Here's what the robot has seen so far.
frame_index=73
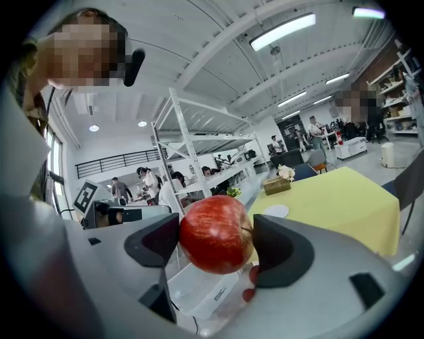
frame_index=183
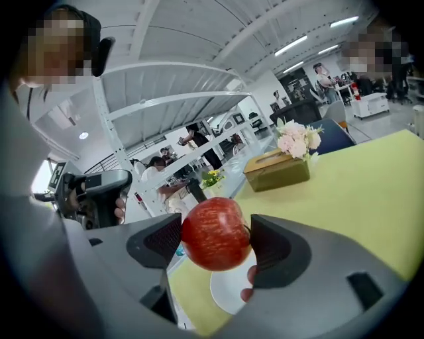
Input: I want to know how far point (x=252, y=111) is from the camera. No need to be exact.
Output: 4.9 m
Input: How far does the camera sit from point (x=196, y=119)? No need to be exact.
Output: 1.3 m
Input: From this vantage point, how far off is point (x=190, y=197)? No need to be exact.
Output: 1.0 m
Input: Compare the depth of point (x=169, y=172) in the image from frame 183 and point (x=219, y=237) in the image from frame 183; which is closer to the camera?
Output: point (x=219, y=237) in the image from frame 183
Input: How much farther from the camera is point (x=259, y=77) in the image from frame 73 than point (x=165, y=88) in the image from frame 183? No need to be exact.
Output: 1.1 m
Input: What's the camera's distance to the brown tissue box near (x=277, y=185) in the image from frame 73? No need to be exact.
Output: 0.7 m
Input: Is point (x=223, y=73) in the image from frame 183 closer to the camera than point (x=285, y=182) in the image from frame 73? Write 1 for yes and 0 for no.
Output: 0
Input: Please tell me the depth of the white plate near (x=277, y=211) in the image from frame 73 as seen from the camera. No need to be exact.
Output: 0.5 m
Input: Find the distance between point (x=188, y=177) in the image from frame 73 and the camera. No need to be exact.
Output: 6.0 m
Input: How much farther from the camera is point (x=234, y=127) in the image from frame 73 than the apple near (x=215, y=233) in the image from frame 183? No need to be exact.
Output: 2.2 m
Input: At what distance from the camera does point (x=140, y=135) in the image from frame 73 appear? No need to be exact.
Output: 5.7 m
